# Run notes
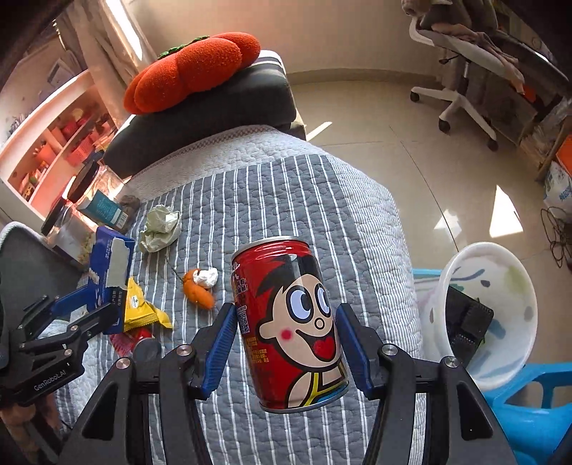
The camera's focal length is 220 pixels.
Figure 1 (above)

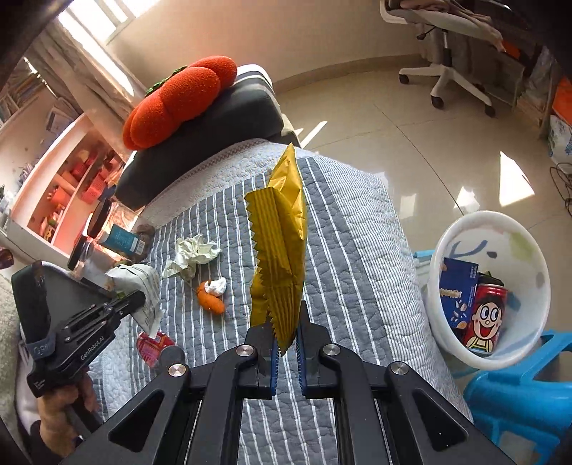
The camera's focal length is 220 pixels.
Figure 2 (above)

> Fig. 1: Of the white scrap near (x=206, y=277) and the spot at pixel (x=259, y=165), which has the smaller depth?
The white scrap near (x=206, y=277)
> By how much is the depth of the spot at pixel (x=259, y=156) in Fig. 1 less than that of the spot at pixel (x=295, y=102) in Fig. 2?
0.676 m
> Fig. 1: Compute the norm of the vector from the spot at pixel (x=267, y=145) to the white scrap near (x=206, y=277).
0.269 m
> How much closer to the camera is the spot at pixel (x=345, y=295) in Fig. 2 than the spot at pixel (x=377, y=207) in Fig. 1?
0.041 m
